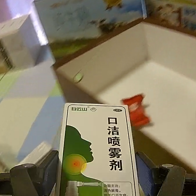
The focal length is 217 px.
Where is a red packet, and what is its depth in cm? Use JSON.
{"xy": [137, 109], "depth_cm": 39.5}
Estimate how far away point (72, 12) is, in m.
0.517
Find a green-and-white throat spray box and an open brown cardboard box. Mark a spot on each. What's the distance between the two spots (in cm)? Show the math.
Green-and-white throat spray box: pixel (98, 162), depth ≈ 13.0 cm
Open brown cardboard box: pixel (185, 89), depth ≈ 43.8 cm
Gap in the image plane ≈ 19.9 cm
Depth gap = 43.8 − 13.0 = 30.8 cm
Total distance = √(gap in the image plane² + depth gap²) = √(19.9² + 30.8²) = 36.7 cm
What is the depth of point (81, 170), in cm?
12.6
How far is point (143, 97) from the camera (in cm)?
41.2
